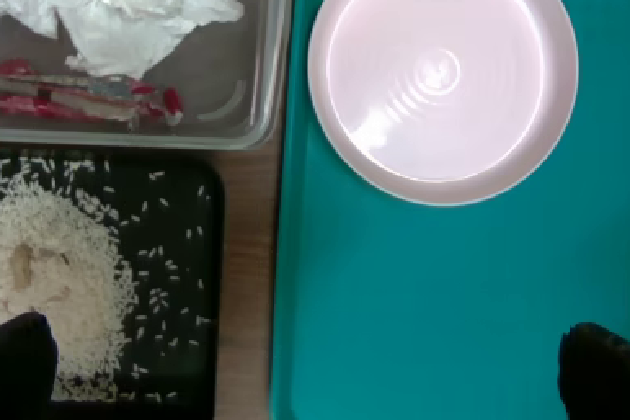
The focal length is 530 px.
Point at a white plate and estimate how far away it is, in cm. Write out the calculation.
Pixel: (444, 43)
Edges: (309, 67), (576, 67)
Size in the image = 576 − 309 = 267 px
Real size ≈ 18.7 cm
Depth = focal length × real size / size in the image = 530 × 18.7 / 267 = 37.1 cm
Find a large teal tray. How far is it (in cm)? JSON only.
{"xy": [433, 296], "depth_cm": 38.2}
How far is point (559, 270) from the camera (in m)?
0.389
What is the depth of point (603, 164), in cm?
39.0
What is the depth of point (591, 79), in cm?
38.9
